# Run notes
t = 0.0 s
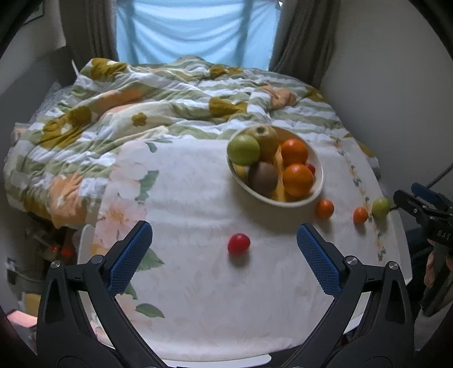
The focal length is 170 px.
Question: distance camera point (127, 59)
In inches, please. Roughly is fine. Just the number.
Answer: 43

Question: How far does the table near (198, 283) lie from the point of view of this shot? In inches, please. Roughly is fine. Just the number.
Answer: 8

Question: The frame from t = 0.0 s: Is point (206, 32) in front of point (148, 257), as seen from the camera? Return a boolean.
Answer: False

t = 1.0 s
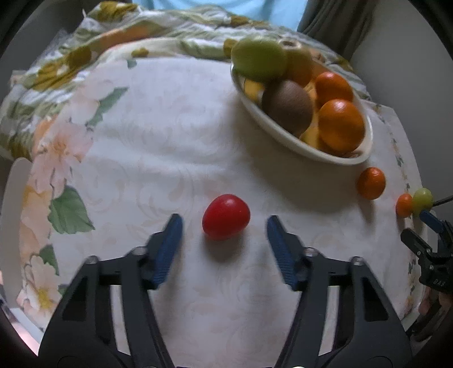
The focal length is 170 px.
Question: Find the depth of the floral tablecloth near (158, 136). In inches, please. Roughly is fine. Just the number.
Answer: 6

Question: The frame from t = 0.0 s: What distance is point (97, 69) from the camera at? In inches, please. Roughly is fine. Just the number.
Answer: 26

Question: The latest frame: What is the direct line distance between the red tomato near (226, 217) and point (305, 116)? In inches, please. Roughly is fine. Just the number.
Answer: 4

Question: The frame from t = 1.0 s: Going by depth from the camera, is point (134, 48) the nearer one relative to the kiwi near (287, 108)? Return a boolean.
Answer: False

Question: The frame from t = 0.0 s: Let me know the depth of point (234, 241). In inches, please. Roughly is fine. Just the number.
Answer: 9

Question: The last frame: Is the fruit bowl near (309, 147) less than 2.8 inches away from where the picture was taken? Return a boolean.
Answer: False

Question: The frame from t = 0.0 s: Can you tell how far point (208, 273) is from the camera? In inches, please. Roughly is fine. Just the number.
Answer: 9

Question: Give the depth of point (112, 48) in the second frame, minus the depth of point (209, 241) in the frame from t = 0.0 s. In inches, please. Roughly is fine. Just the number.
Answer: 8

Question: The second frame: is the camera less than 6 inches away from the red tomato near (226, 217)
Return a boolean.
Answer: True

